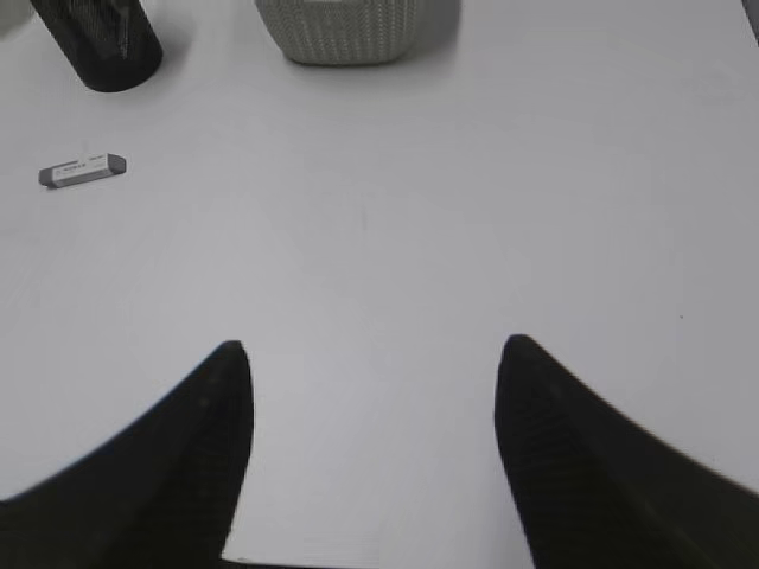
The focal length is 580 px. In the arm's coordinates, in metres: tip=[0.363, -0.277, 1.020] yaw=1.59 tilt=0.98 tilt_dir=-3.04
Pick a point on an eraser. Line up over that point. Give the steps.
Eraser: at (83, 171)
Spot straight below the gripper: (421, 531)
Offset right in the picture: about -0.249 m
Offset up in the picture: about 0.262 m
Picture right, in the arm's axes = (cos(yaw), sin(yaw)) = (cos(1.59), sin(1.59)) = (-0.019, 1.000)
Picture up, in the arm's axes = (-sin(yaw), cos(yaw)) = (-1.000, -0.019)
Move = offset right * picture right + offset up * picture up = -0.249 * (-0.019, 1.000) + 0.262 * (-1.000, -0.019) = (-0.257, -0.254) m
New position = tip + move = (0.363, -0.277) + (-0.257, -0.254) = (0.106, -0.531) m
Length of the move = sqrt((-0.257)^2 + (-0.254)^2) = 0.361 m
Lined up before the move (within 0.02 m)? 0.361 >= 0.02, so no
